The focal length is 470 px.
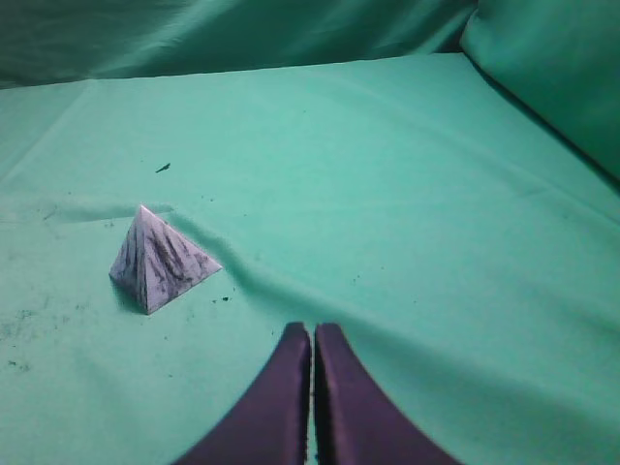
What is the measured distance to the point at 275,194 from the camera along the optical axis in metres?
0.414

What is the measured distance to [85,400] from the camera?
0.266 metres

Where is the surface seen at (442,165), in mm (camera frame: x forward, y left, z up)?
(425, -116, 45)

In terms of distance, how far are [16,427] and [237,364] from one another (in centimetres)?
12.0

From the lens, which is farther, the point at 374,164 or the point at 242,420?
the point at 374,164

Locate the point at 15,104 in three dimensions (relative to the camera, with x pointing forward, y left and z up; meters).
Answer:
(0.647, 0.401, 0.150)

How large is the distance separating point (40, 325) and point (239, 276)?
0.132 metres

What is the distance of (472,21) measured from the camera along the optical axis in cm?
62.0

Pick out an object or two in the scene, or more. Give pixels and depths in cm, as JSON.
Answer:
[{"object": "pyramid", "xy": [160, 260], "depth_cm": 31.8}, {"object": "cloth", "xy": [292, 292], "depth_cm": 31.9}]

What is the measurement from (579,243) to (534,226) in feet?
0.103

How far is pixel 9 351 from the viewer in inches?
11.76

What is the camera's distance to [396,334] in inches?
11.15

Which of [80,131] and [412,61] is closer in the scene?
[80,131]

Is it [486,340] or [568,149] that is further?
[568,149]

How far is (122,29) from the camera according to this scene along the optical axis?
679 millimetres

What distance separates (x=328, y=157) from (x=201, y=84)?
0.277 metres

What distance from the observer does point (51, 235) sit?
39.3 cm

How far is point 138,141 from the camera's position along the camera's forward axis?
51.8cm
